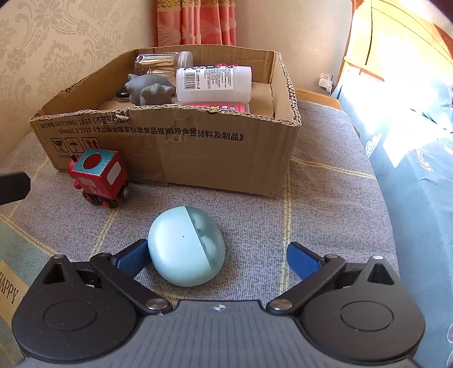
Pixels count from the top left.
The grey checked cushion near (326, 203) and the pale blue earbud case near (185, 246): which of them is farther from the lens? The grey checked cushion
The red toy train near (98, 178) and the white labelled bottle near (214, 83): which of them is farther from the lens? The white labelled bottle
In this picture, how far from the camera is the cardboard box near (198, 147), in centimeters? 14.3 centimeters
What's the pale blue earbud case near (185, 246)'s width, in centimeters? 5.1 centimeters
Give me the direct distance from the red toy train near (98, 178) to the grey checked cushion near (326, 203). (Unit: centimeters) 19.2 centimeters
